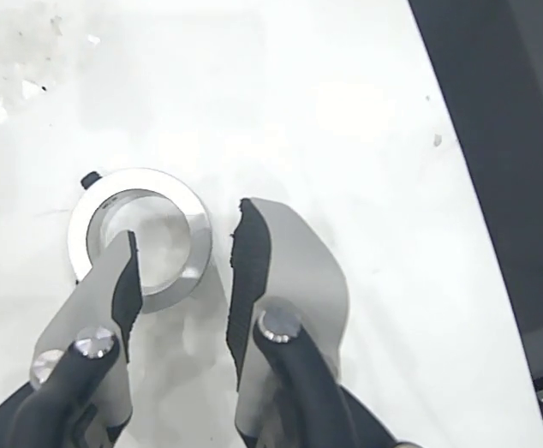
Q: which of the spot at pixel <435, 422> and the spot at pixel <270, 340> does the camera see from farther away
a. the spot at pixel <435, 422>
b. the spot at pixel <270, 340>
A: a
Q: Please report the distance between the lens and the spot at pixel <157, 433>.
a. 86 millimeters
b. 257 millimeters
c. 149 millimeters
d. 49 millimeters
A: c
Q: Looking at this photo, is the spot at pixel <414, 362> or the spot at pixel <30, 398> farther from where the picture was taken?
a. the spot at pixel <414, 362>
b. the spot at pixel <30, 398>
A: a
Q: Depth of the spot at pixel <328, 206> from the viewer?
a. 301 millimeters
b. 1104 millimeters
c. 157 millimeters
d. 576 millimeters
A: c
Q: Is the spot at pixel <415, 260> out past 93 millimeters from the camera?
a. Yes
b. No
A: a
